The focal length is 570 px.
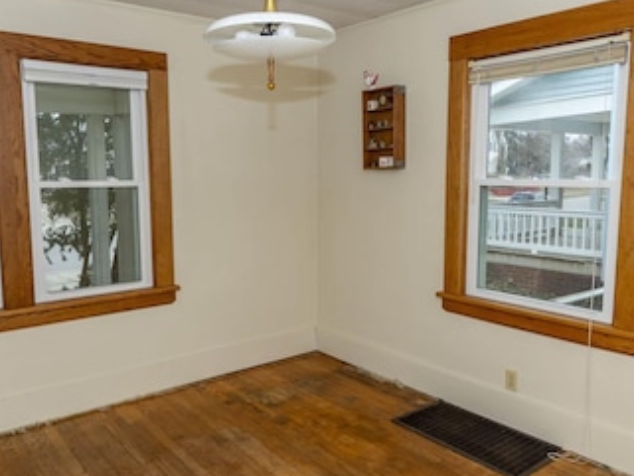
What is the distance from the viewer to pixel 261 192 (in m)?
4.15

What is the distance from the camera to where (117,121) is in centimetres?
355

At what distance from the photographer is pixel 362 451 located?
2.97 meters

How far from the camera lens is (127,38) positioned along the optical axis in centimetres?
345

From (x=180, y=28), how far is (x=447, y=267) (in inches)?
89.1

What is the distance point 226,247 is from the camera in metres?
4.01

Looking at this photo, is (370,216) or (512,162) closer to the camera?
(512,162)

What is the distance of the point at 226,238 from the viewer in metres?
4.01

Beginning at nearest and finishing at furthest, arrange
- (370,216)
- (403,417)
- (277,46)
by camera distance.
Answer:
1. (277,46)
2. (403,417)
3. (370,216)

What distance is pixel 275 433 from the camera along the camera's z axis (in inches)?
125

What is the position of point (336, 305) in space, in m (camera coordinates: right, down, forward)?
(0.15, 0.52, 4.36)

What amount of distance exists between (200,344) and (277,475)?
1.41 metres

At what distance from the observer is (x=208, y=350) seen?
397 centimetres

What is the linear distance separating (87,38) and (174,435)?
2331 mm

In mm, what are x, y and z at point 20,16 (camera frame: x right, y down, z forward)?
(-1610, -1198, 3081)

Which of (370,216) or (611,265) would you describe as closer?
(611,265)

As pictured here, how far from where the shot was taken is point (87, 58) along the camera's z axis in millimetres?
3293

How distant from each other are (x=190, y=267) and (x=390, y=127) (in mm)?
1622

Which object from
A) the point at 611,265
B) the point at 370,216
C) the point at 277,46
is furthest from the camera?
the point at 370,216

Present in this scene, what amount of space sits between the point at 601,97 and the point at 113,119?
9.04ft

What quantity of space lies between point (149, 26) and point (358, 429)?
273 centimetres

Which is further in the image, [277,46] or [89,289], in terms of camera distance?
[89,289]

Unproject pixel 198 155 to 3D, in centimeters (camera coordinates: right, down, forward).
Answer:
(-80, -55, 381)
